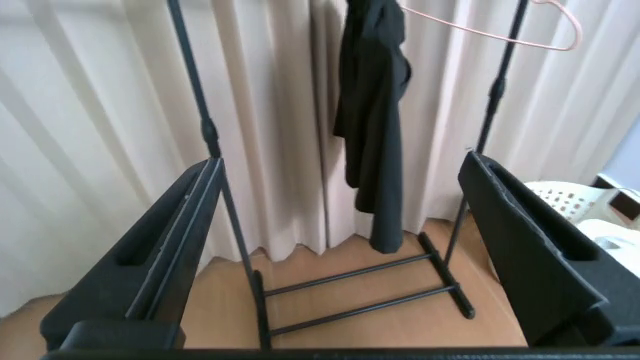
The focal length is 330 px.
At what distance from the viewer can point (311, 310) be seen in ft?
4.160

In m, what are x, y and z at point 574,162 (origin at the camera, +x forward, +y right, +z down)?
(1.533, 1.225, -0.082)

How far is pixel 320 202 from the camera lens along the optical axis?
1269 mm

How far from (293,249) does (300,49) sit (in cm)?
86.5

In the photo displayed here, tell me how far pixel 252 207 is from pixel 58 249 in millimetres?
754

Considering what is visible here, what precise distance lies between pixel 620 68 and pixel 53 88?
189.5 cm

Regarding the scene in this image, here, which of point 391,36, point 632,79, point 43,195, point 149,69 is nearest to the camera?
point 391,36

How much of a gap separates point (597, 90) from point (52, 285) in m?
2.327

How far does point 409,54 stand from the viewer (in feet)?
3.400

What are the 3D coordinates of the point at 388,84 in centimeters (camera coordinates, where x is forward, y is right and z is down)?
(54.3, 12.0, -15.9)

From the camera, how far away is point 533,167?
4.826 ft

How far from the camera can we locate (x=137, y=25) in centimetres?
78.4

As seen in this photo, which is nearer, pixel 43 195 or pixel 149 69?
pixel 149 69

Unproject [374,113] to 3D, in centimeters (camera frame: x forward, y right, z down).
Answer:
(57.9, 10.3, -11.8)

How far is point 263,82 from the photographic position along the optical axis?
3.111 ft

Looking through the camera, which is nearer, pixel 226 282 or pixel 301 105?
pixel 301 105

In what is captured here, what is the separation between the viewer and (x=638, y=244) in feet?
3.229

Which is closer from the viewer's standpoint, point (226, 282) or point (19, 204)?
point (19, 204)

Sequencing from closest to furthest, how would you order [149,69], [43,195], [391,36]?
[391,36] < [149,69] < [43,195]

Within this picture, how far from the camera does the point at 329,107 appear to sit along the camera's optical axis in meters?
1.039

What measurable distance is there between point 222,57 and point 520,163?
1296 mm

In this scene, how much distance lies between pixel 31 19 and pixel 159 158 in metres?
0.442

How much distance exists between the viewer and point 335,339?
46.24 inches
